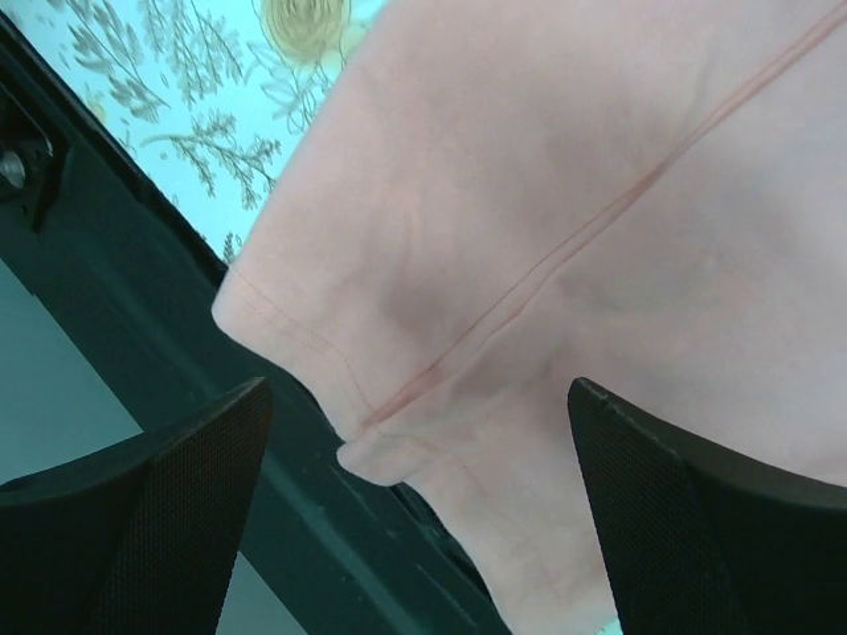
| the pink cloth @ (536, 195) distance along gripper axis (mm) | 62 |
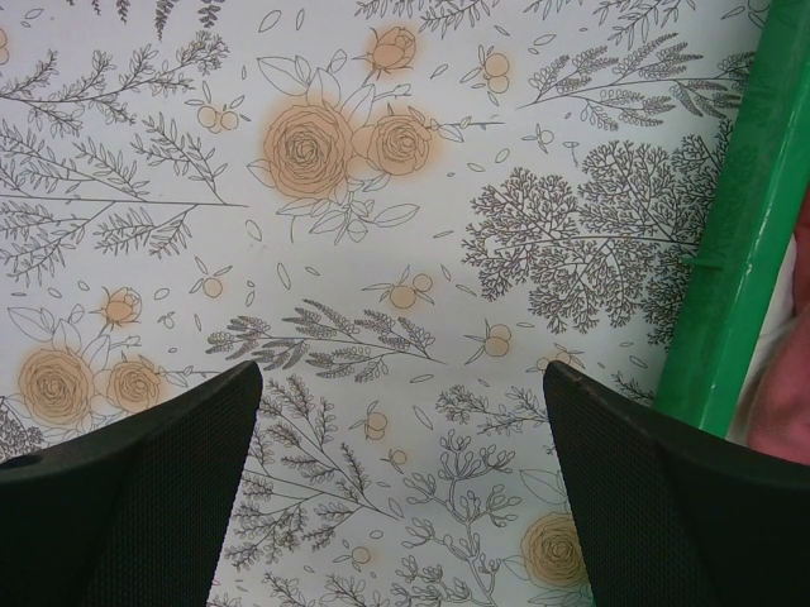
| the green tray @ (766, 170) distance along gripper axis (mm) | 50 |
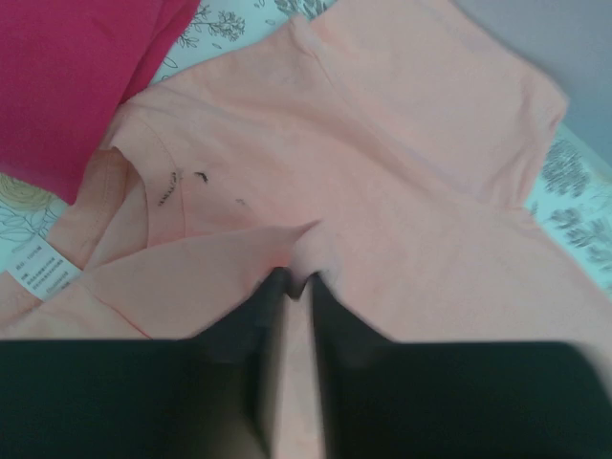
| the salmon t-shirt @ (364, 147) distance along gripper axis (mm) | 130 |
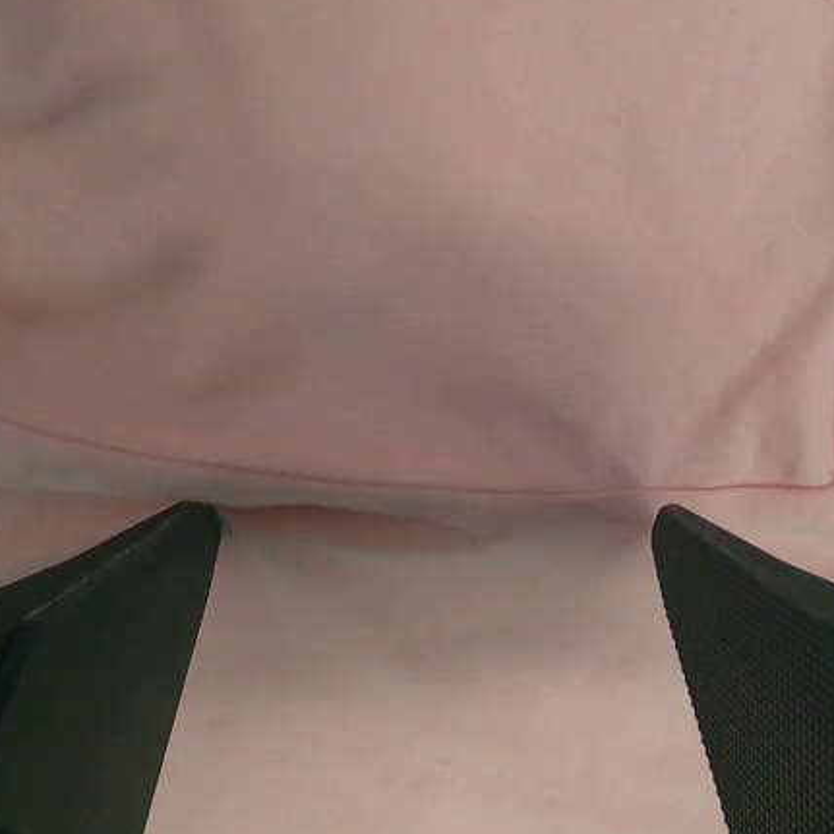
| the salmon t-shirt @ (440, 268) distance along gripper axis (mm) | 30 |
